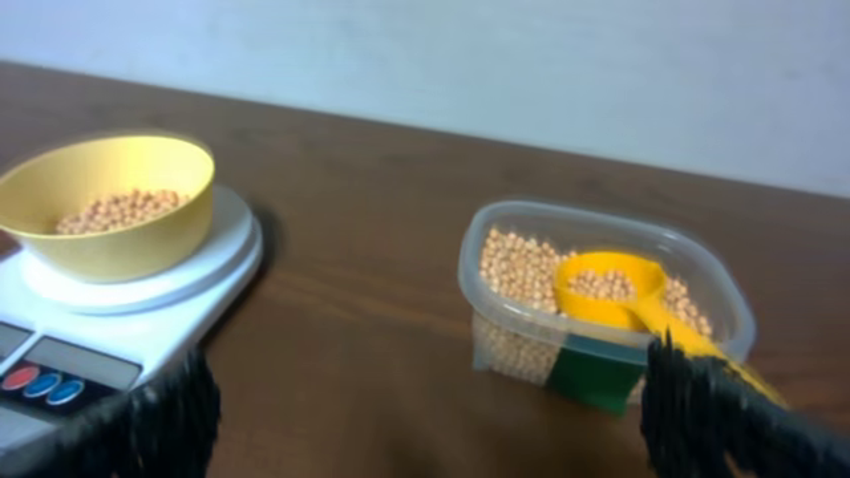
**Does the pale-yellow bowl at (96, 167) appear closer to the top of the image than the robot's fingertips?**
Yes

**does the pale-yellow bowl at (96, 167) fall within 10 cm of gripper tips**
No

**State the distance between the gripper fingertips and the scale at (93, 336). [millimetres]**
246 mm

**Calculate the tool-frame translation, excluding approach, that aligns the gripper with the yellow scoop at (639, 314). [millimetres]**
118 mm right and 63 mm down

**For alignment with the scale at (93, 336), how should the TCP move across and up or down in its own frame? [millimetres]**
192 mm left and 85 mm down

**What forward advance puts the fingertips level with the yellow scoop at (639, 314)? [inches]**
4.9 in

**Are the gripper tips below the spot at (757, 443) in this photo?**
No

